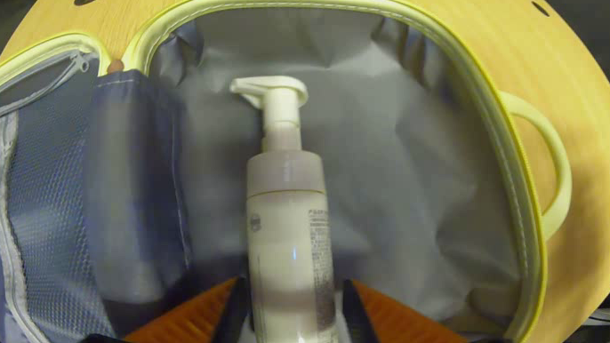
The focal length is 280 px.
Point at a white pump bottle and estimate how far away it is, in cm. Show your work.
Position in the image: (285, 203)
Edge pixels: (247, 224), (327, 216)
Apparent size = √((327 - 247)² + (224 - 216)²) = 80 px
Physical size ≈ 4.0 cm
Distance = focal length × physical size / apparent size = 280 × 4.0 / 80 = 14.0 cm
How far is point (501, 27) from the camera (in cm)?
31.2
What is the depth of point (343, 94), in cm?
21.5
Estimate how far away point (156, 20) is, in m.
0.146
